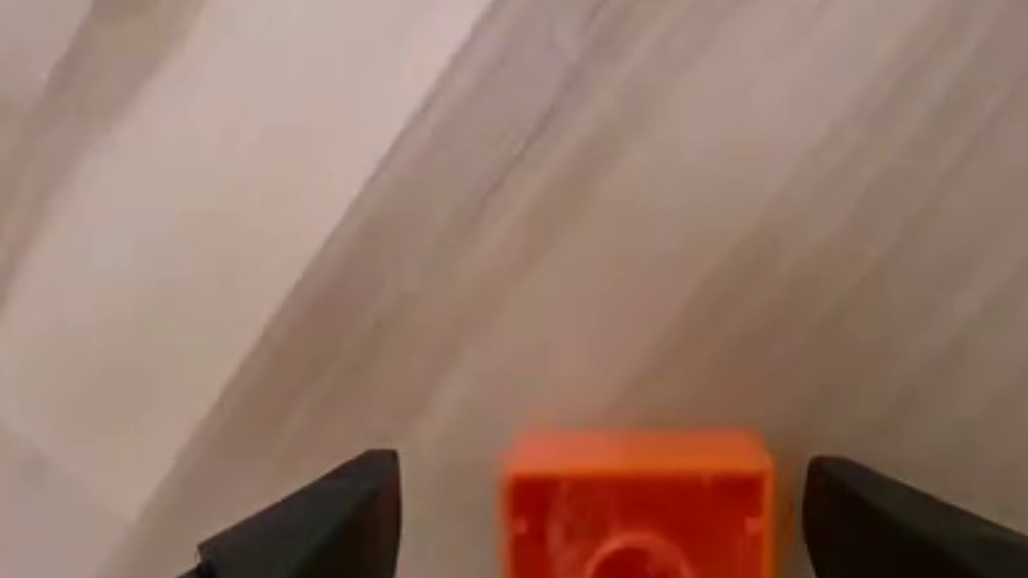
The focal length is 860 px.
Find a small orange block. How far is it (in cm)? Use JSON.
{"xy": [632, 505], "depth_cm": 10.2}
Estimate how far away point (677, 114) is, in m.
0.118
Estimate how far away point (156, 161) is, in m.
0.127
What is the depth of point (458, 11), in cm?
11.9
